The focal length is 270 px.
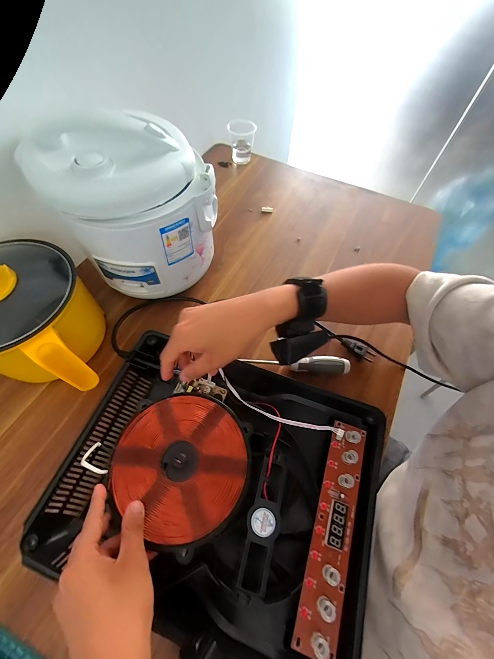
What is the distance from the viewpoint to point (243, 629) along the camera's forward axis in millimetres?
265

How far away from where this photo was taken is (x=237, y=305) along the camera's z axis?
0.879 feet

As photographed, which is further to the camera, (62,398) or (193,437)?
(62,398)

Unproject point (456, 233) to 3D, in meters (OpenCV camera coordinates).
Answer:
(0.950, -0.436, 1.221)

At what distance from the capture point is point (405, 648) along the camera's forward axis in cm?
23.3

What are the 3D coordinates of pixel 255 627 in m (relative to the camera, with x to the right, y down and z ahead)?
(0.008, 0.296, 0.268)

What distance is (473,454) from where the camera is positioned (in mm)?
243

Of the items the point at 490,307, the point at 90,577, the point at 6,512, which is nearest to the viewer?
the point at 90,577

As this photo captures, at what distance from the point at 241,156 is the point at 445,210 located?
99.5cm

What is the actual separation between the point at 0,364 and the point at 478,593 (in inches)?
21.32

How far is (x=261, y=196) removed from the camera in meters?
0.65

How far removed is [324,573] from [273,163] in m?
0.83

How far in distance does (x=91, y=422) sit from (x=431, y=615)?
1.269ft

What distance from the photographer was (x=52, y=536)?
286 millimetres

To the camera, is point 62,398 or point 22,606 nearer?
point 22,606

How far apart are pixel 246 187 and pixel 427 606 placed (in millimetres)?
760

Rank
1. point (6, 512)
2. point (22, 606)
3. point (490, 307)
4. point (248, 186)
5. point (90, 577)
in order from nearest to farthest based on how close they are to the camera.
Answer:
point (90, 577) → point (490, 307) → point (22, 606) → point (6, 512) → point (248, 186)

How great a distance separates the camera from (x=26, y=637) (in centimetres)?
27.4

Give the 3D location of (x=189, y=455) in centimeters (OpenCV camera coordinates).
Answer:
(-6.7, 14.8, 31.5)

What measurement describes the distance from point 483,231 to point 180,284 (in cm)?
139.9

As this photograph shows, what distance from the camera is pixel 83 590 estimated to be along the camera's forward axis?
0.21 m

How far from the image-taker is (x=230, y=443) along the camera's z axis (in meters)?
0.32

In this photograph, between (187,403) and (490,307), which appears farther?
(187,403)
